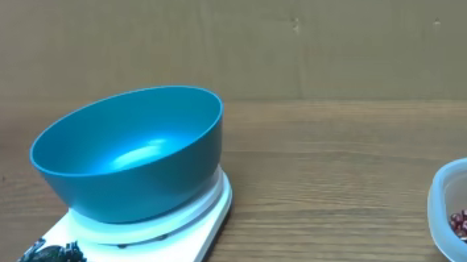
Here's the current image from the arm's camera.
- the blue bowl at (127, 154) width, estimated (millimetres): 135
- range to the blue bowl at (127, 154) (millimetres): 449
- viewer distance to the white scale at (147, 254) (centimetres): 34.2
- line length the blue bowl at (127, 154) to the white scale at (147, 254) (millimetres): 140
